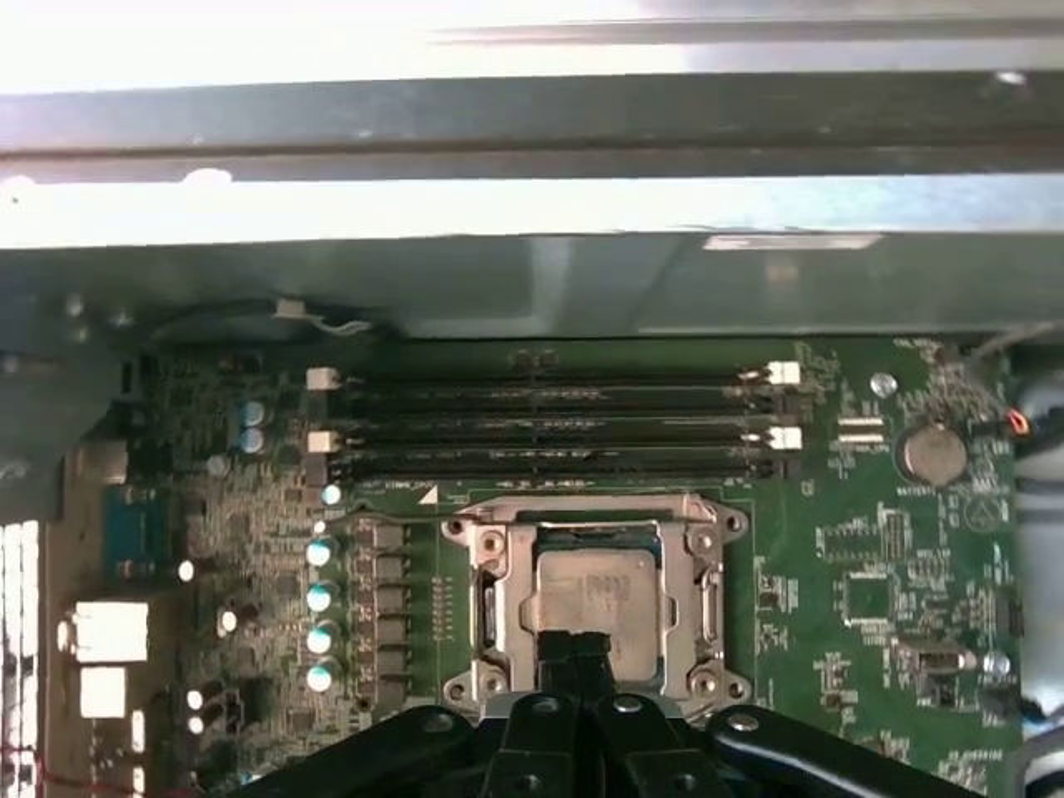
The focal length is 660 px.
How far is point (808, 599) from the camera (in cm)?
22.2
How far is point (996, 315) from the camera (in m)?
0.186
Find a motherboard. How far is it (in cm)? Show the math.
Location: (777, 516)
Opposite edges: (158, 566), (1013, 566)
Span in pixels = 1013 − 158 = 855 px
Real span ≈ 29.0 cm
Depth = focal length × real span / span in pixels = 660 × 29.0 / 855 = 22.4 cm
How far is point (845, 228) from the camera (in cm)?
7.6
